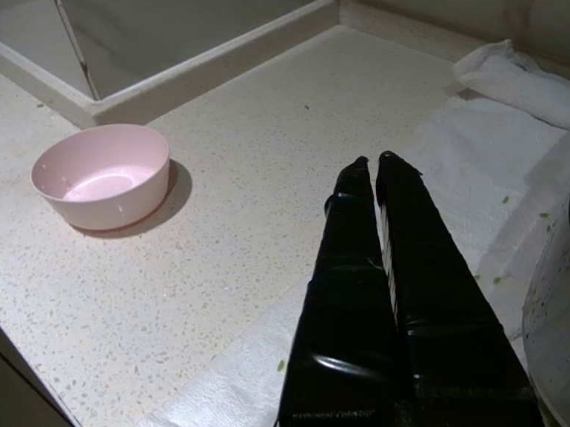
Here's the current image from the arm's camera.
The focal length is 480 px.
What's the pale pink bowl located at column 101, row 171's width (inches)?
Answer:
From the image, the width of the pale pink bowl located at column 101, row 171 is estimated at 4.6 in.
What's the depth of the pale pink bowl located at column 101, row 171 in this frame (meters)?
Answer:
Looking through the camera, the pale pink bowl located at column 101, row 171 is about 0.485 m away.
